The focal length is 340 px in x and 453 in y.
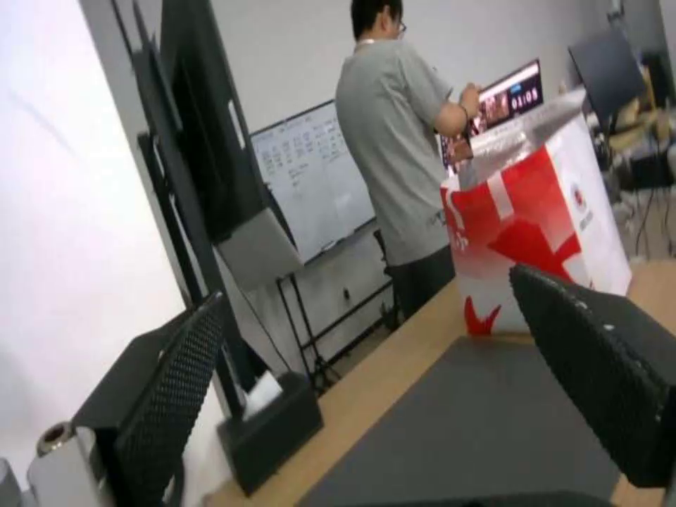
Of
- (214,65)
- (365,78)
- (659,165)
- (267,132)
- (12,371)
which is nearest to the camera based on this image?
(12,371)

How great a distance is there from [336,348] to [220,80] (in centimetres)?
254.4

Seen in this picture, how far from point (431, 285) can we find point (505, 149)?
50.4cm

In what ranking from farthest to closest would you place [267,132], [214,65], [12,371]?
[267,132] > [214,65] > [12,371]

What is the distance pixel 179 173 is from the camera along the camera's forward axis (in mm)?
881

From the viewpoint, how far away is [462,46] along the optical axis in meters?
3.752

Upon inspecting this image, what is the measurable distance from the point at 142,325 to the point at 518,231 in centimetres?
76.8

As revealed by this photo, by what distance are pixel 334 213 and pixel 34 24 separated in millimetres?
2439

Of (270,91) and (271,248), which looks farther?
(270,91)

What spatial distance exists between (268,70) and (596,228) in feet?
9.060

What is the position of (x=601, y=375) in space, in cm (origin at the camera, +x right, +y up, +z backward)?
(6.6, -2.3, -8.6)

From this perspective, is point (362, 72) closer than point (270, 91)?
Yes

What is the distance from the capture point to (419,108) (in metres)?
1.261

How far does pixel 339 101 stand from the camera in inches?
55.42

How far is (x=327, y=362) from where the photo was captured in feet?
10.175

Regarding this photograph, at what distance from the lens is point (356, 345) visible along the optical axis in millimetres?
3200

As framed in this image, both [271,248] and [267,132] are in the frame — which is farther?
[267,132]

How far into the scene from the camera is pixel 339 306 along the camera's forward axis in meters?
3.169

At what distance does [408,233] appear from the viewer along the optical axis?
4.300ft

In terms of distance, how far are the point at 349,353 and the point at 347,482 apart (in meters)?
2.570

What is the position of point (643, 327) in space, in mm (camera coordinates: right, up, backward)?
(74, -13, -83)

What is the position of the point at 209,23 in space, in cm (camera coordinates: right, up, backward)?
(-29.1, 39.2, -76.3)

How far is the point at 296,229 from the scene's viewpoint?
2875mm
